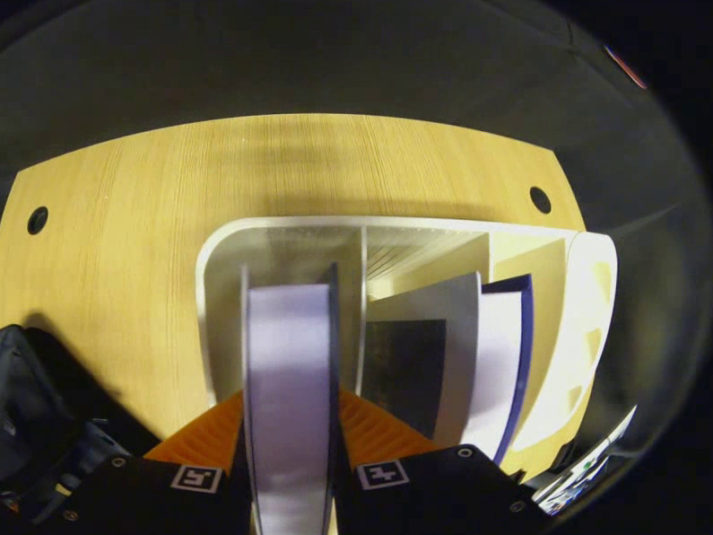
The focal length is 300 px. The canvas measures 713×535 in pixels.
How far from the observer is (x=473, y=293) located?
107mm

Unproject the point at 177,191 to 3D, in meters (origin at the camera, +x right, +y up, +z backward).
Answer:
(-0.220, 0.114, -0.302)

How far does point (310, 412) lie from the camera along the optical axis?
107 millimetres

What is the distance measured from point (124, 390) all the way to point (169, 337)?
112 millimetres

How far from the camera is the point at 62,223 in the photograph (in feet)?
0.830

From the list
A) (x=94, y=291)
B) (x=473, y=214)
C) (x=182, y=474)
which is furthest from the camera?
(x=473, y=214)

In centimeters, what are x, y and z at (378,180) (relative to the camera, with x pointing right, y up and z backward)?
(3.2, 12.6, -36.0)

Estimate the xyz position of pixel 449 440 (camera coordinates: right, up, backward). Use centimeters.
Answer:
(4.7, -8.3, -10.2)

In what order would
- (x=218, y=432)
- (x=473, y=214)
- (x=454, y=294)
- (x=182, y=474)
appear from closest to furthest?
(x=182, y=474)
(x=218, y=432)
(x=454, y=294)
(x=473, y=214)

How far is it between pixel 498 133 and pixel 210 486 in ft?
1.861

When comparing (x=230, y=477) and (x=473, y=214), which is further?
(x=473, y=214)

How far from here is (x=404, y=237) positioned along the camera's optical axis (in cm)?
17.1

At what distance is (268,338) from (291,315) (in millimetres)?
15

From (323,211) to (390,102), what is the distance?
0.203m

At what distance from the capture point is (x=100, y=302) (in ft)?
0.832

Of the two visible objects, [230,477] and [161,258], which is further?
[161,258]

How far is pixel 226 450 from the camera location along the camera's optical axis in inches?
3.06

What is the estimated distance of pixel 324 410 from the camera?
108 millimetres

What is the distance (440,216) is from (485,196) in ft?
0.332

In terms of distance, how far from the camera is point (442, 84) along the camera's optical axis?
0.921ft

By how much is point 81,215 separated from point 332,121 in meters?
0.401

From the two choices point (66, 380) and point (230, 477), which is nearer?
point (230, 477)

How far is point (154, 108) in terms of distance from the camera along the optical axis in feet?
0.834
